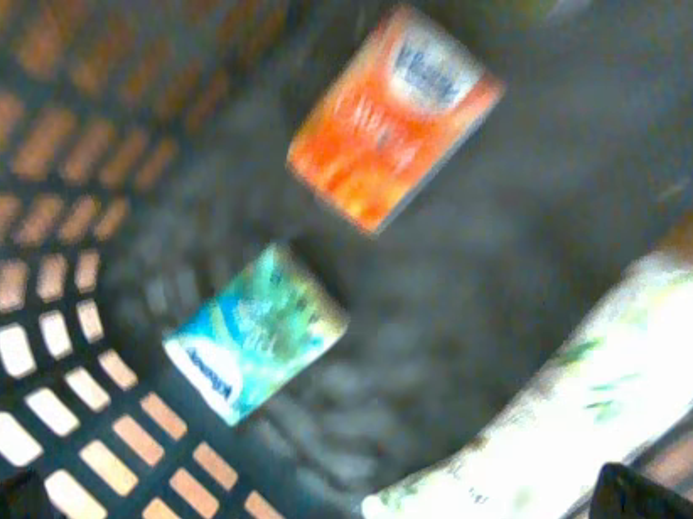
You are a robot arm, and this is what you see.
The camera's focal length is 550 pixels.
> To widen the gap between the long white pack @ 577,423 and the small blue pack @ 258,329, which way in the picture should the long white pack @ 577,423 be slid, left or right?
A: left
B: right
B
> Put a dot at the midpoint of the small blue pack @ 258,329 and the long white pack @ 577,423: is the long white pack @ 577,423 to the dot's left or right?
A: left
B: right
B
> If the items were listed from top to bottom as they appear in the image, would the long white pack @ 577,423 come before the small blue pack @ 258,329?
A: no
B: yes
A
